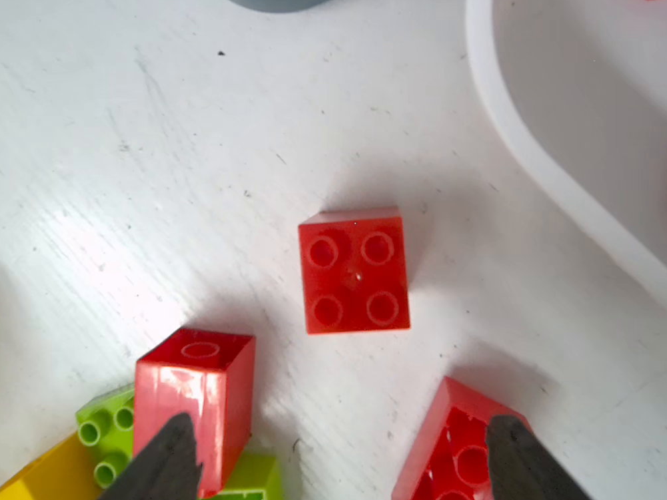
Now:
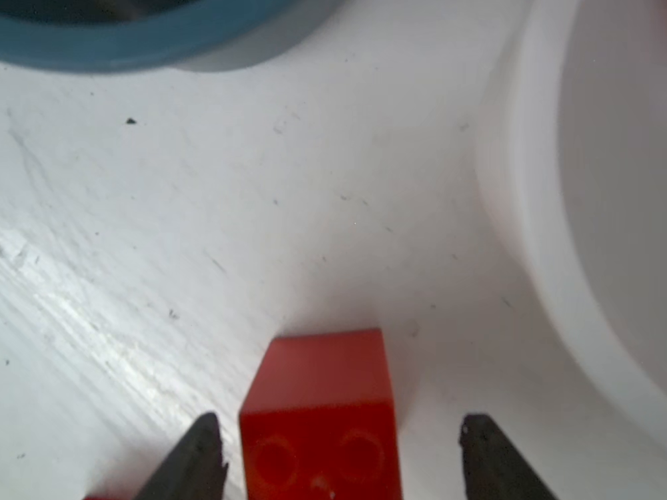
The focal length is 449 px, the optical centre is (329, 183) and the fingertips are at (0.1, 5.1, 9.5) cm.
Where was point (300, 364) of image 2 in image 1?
[338, 214]
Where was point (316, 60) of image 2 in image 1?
[354, 8]
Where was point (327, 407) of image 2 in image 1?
[358, 220]
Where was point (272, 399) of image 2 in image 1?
[318, 219]
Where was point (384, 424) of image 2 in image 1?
[395, 230]
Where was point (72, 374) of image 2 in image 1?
[174, 236]
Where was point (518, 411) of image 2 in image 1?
[503, 270]
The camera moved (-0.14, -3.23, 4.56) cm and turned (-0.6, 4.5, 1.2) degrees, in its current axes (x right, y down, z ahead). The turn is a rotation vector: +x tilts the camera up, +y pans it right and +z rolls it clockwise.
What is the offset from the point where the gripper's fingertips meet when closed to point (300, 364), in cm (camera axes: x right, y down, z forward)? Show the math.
In image 1: (338, 214)
Lens distortion: small
Without the rotation = (338, 214) rotated by (0.6, -4.5, -1.2) degrees = (303, 209)
Parallax in y = 209 - 364 = -155 px
Pixels from centre = 209 - 183 = 26 px
Depth = (focal length × move down - pixels from centre × move ahead) / parallax = (449 × (-3.23) - 26 × 4.56) / (-155) = (-1450.27 - 118.56) / (-155) = -1568.83 / (-155) = 10.1 cm
Right of the camera ≈ -0.6 cm
Down from the camera ≈ 3.8 cm
Offset = (right, down, depth) - fingertips = (-0.6, 3.8, 10.1) - (0.1, 5.1, 9.5) = (-0.7, -1.3, 0.6) cm
Would the fingertips close on that exact spot? maybe
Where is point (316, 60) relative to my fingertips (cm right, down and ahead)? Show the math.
In image 1: (354, 8)
Lens distortion: small, but non-square pixels can throw off triangulation
Depth by eye ≈ 12.4 cm
Right of the camera ≈ -0.4 cm
Down from the camera ≈ -3.2 cm
Offset = (right, down, depth) - fingertips = (-0.4, -3.2, 12.4) - (0.1, 5.1, 9.5) = (-0.5, -8.3, 2.9) cm
Would the fingertips close on that exact spot? no
